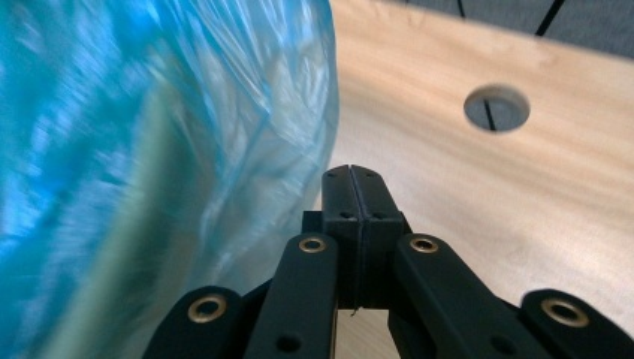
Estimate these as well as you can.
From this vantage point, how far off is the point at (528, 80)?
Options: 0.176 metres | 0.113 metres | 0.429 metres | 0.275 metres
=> 0.275 metres
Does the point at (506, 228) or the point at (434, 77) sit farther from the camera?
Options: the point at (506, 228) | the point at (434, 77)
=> the point at (434, 77)
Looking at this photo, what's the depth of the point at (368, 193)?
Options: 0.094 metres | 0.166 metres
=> 0.094 metres
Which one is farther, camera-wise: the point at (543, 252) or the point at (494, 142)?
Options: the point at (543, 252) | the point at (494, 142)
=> the point at (494, 142)
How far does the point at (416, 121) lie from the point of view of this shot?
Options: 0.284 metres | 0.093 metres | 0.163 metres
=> 0.284 metres
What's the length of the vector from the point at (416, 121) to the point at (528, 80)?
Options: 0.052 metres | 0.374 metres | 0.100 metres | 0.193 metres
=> 0.100 metres
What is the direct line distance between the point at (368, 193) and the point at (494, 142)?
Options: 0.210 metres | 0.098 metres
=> 0.210 metres
